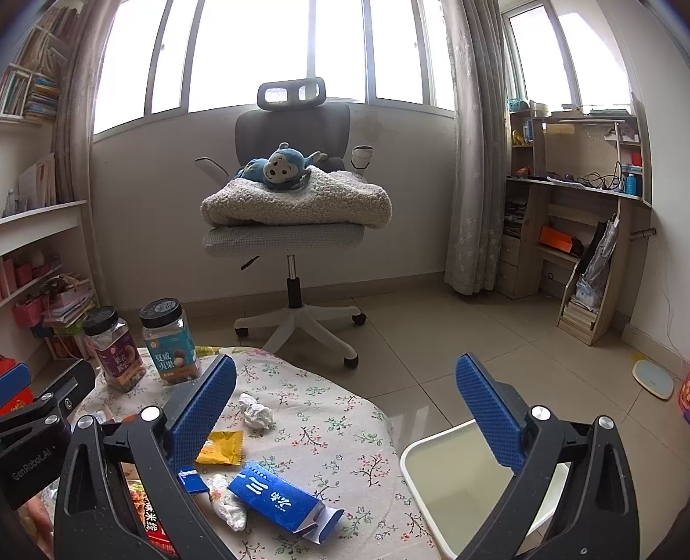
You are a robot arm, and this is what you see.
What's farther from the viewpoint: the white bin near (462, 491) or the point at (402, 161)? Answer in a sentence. The point at (402, 161) is the farther one.
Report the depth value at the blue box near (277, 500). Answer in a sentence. It's 224mm away.
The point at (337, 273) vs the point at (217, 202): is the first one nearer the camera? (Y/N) N
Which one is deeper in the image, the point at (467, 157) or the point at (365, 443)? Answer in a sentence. The point at (467, 157) is the farther one.
